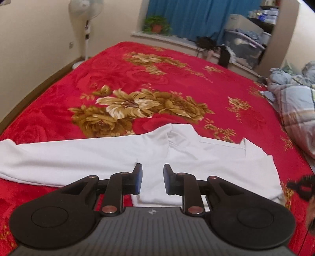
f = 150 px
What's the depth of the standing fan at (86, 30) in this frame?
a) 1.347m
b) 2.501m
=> a) 1.347m
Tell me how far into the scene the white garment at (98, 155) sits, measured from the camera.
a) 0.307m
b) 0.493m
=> a) 0.307m
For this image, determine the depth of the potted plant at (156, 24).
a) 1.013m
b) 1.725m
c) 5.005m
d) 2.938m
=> b) 1.725m
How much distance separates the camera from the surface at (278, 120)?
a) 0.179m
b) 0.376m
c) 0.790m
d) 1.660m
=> c) 0.790m
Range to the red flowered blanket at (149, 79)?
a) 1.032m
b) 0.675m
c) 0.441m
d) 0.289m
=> b) 0.675m
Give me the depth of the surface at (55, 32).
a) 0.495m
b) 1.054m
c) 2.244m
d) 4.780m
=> b) 1.054m
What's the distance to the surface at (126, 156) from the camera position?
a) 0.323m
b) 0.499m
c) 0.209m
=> a) 0.323m
